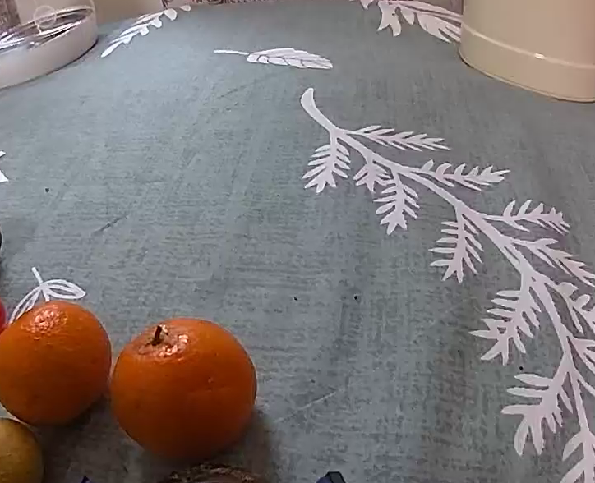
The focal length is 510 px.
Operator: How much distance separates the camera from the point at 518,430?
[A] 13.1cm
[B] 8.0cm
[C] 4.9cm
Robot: [A]
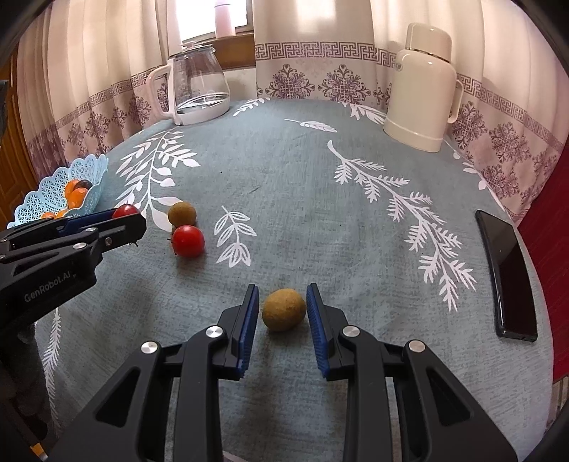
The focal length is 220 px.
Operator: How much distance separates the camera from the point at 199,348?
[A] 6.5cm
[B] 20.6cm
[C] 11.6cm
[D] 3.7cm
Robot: [A]
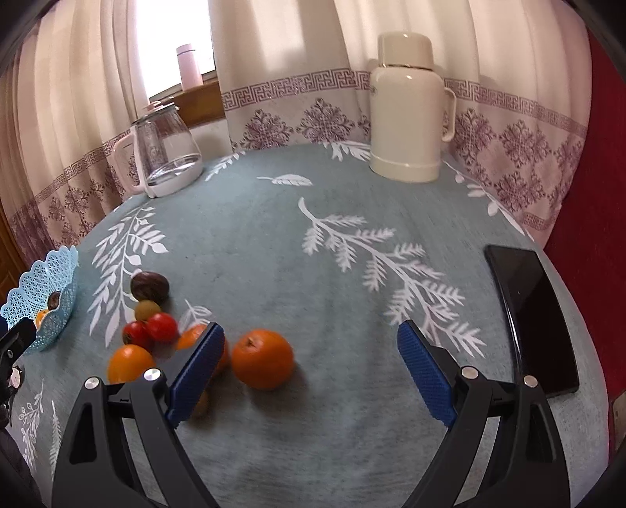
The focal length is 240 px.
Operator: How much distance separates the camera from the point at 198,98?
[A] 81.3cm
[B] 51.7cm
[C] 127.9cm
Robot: [B]
